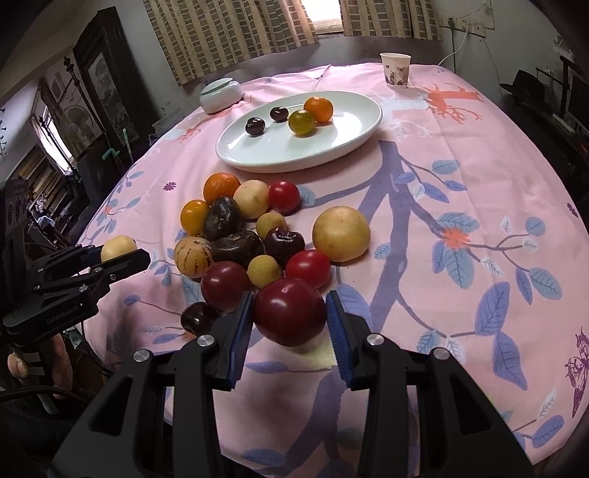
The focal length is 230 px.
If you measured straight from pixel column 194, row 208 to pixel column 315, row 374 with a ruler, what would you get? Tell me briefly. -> Between pixel column 194, row 208 and pixel column 315, row 374, the distance is 20 centimeters.
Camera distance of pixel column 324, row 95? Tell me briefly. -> The range from the camera to pixel column 324, row 95 is 36 centimeters.
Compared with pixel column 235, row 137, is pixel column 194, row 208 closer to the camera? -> Yes
